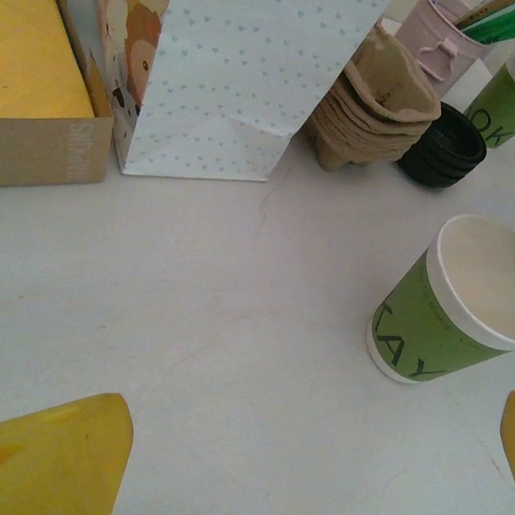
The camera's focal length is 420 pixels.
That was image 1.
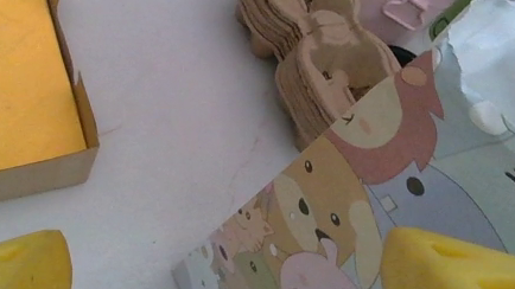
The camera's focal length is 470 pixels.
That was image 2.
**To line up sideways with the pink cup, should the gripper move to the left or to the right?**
Right.

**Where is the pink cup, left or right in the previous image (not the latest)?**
Right.

